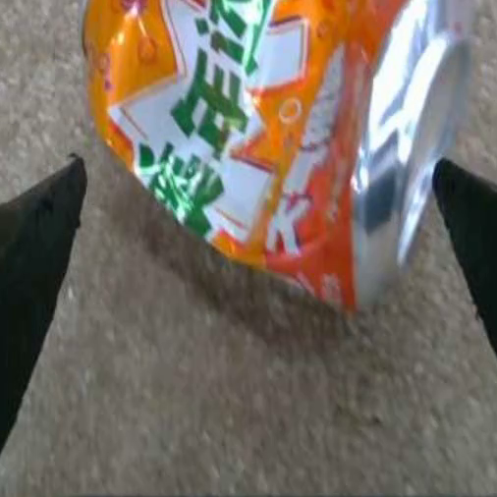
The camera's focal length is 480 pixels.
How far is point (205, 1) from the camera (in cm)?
13.2
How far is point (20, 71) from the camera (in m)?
0.19
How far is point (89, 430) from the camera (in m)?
0.14
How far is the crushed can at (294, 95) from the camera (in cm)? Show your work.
Real size: about 10.8 cm
Edge pixels: (84, 11), (443, 155)
Size in pixels = sqrt((443 - 84)^2 + (155 - 11)^2) = 387 px
Depth = focal length * real size / size in pixels = 480 * 10.8 / 387 = 13.4 cm
